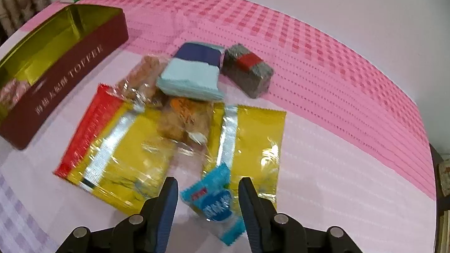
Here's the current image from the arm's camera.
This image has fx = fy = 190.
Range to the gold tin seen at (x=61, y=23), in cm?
about 24.8 centimeters
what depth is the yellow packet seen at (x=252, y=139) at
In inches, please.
about 6.5 inches
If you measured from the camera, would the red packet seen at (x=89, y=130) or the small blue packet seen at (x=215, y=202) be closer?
the small blue packet
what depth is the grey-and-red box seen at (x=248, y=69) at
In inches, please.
about 7.6 inches
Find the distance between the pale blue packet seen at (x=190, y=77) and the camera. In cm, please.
about 16.5 centimeters
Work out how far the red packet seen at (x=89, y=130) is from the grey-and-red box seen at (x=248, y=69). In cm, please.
about 17.1 centimeters
